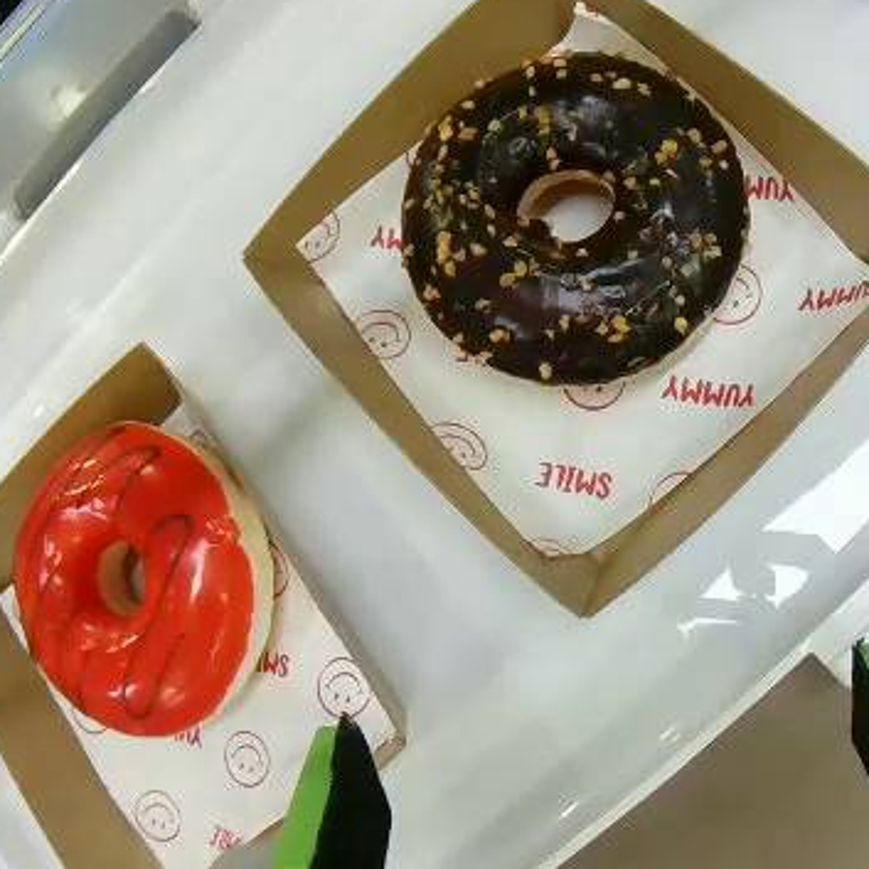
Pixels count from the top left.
(1) To push the red-iced donut located at (144, 505) off the farther of the photo's left and right edges, which side of it do I poke, right or left?
(A) right
(B) left
Solution: B
(2) Were the photo printed and hung upside down on a wall, which of the nutty chocolate donut located at (545, 308) or the red-iced donut located at (144, 505) would be seen nearer the floor?
(A) the nutty chocolate donut
(B) the red-iced donut
Solution: A
(3) To crop the red-iced donut located at (144, 505) out of this picture while leaving the nutty chocolate donut located at (545, 308) in, which edge, left or right, should the crop come from?
(A) left
(B) right
Solution: A
